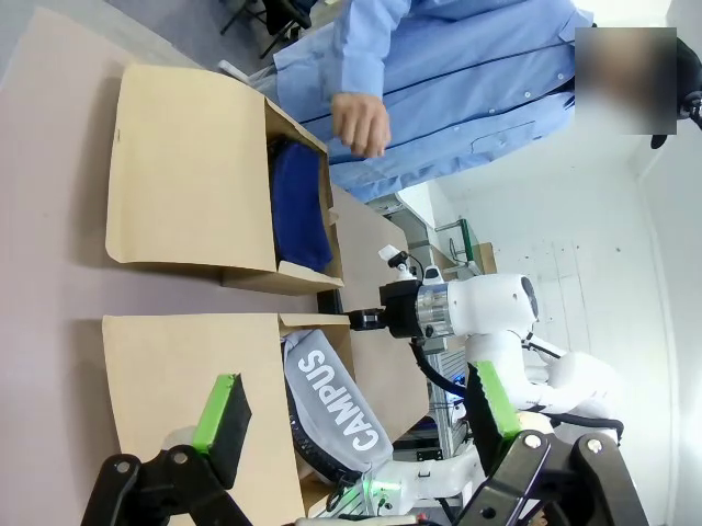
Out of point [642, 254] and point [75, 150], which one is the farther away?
I think point [642, 254].
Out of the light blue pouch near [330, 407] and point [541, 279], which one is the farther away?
I think point [541, 279].
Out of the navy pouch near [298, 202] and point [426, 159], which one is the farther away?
I think point [426, 159].
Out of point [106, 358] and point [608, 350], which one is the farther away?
I think point [608, 350].
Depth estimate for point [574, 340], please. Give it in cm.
It's roughly 340.2 centimeters from the lens.
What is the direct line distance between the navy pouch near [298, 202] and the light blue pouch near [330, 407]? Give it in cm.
Best guess: 28.6 centimeters.
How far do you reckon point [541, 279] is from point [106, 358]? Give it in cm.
Approximately 392.2 centimeters.
